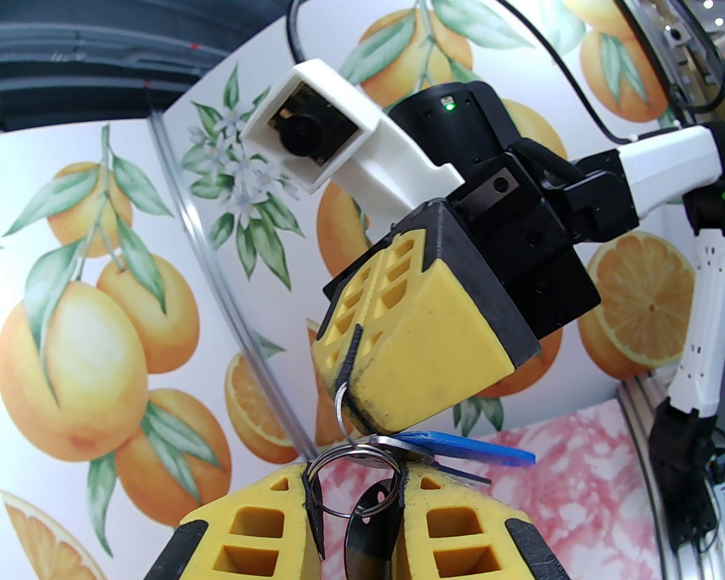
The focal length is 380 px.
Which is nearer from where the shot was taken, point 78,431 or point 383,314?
point 383,314

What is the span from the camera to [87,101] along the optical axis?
1892mm

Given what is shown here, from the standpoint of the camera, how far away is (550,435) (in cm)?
56.6

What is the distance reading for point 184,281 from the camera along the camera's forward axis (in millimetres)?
760

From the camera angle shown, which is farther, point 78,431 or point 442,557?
point 78,431

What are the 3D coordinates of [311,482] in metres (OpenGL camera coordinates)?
(-0.010, -0.044, -0.080)

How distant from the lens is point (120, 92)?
205.8 cm

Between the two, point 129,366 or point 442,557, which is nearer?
point 442,557

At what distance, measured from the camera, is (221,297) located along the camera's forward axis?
2.704 ft

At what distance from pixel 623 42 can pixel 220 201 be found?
0.88 metres

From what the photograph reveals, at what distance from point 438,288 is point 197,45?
8.974 ft

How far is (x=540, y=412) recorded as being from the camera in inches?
25.93

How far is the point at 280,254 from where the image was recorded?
0.77m

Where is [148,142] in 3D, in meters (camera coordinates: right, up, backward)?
(-0.487, 0.353, -0.754)

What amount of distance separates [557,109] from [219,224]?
28.04 inches

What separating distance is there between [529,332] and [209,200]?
2.641 feet

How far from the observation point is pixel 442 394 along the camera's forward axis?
0.272 ft

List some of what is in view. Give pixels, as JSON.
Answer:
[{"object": "blue key", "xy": [470, 451]}, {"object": "keyring", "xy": [366, 538]}]
